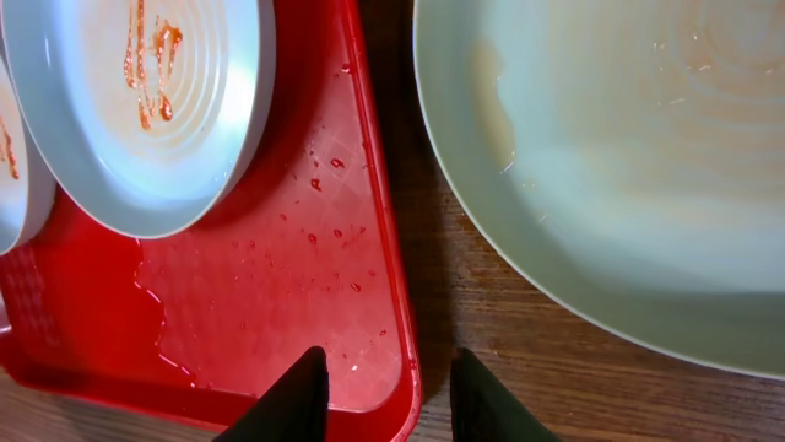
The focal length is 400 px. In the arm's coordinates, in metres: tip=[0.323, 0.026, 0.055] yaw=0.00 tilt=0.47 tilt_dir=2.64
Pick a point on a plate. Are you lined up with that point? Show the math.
Plate: at (604, 103)
Where the gripper would land: (459, 278)
Error right in the picture ≈ 0.044 m
Error up in the picture ≈ 0.063 m
Picture right, in the arm's axes = (cos(yaw), sin(yaw)) = (cos(0.00), sin(0.00)) = (1.000, 0.000)
Picture up, in the arm's axes = (-sin(yaw), cos(yaw)) = (0.000, 1.000)
Move = error right × picture right + error up × picture up = 0.044 × (1.000, 0.000) + 0.063 × (0.000, 1.000) = (0.044, 0.063) m
Target = tip + move = (0.323, 0.026) + (0.044, 0.063) = (0.367, 0.089) m
Distance to move = √(0.044² + 0.063²) = 0.077 m
Lined up (within 0.02 m)? 0.077 ≥ 0.02, so no
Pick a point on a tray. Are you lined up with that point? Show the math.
Tray: at (156, 327)
Where the gripper would land: (459, 278)
Error right in the picture ≈ -0.191 m
Error up in the picture ≈ -0.064 m
Picture right, in the arm's axes = (cos(yaw), sin(yaw)) = (cos(0.00), sin(0.00)) = (1.000, 0.000)
Picture up, in the arm's axes = (-sin(yaw), cos(yaw)) = (0.000, 1.000)
Move = error right × picture right + error up × picture up = -0.191 × (1.000, 0.000) + (-0.064) × (0.000, 1.000) = (-0.191, -0.064) m
Target = tip + move = (0.323, 0.026) + (-0.191, -0.064) = (0.132, -0.038) m
Distance to move = √((-0.191)² + (-0.064)²) = 0.201 m
Lined up (within 0.02 m)? 0.201 ≥ 0.02, so no
